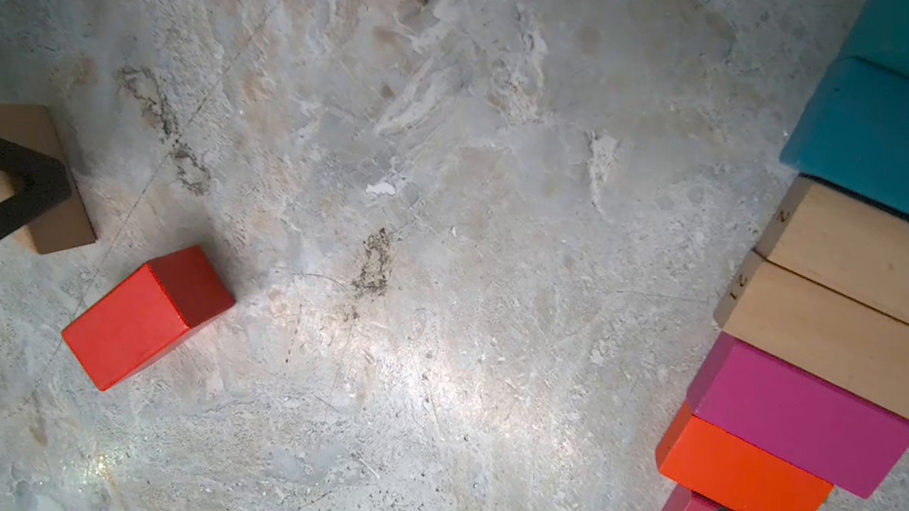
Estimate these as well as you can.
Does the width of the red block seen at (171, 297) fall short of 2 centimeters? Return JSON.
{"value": false}

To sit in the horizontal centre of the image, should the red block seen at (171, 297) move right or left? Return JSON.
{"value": "right"}

